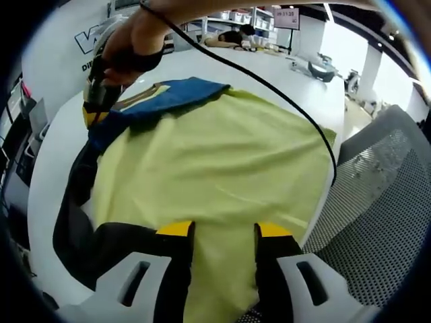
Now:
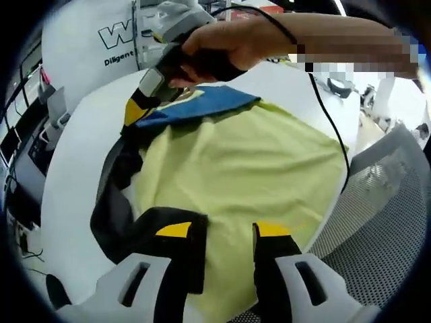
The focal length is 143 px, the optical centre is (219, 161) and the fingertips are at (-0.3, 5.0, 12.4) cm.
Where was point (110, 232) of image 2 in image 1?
[70, 250]
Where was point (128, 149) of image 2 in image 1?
[86, 158]
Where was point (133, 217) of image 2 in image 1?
[91, 232]
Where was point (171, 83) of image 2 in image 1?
[101, 86]
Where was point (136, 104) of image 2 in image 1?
[85, 109]
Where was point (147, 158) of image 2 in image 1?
[100, 166]
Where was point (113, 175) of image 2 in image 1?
[71, 190]
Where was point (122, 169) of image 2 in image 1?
[80, 183]
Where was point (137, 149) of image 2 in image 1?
[96, 156]
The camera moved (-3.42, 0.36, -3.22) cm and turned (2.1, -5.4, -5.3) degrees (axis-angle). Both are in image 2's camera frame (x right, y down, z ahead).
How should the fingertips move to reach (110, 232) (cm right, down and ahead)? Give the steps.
Same point in image 1: (70, 250)
Lens distortion: too large to triangulate
Depth by eye ≈ 9.5 cm
Right of the camera ≈ -10.5 cm
Down from the camera ≈ 6.9 cm
Offset = (right, down, depth) - fingertips = (-10.5, 6.9, 9.5) - (-0.3, 5.0, 12.4) = (-10.2, 1.9, -2.9) cm
Would the fingertips close on that exact spot? no
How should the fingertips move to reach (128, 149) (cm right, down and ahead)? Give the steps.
Same point in image 1: (86, 158)
Lens distortion: too large to triangulate
Depth by eye ≈ 18.5 cm
Right of the camera ≈ -13.6 cm
Down from the camera ≈ -1.8 cm
Offset = (right, down, depth) - fingertips = (-13.6, -1.8, 18.5) - (-0.3, 5.0, 12.4) = (-13.3, -6.8, 6.1) cm
Would the fingertips close on that exact spot? no
